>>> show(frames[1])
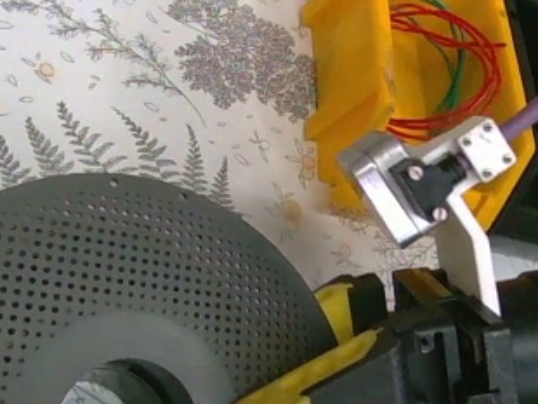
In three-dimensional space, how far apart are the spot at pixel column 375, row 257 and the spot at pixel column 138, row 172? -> 6.3 inches
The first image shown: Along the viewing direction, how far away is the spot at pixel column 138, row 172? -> 13.9 inches
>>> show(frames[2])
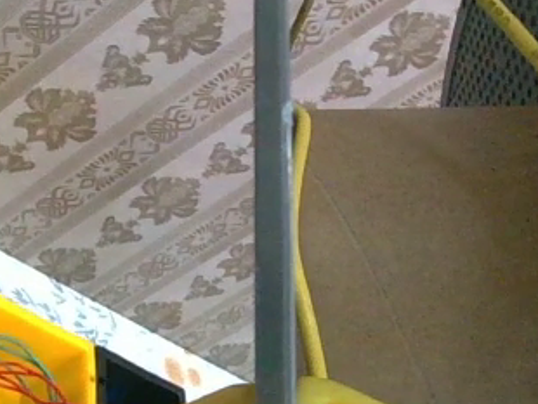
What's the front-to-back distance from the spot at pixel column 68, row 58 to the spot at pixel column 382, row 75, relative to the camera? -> 3.1 inches
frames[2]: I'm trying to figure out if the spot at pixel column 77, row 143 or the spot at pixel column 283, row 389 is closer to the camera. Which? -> the spot at pixel column 283, row 389
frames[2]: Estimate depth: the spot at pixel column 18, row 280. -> 25.9 inches
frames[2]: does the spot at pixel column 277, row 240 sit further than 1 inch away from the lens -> yes
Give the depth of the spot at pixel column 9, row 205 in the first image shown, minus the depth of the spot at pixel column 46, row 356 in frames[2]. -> -12.3 inches
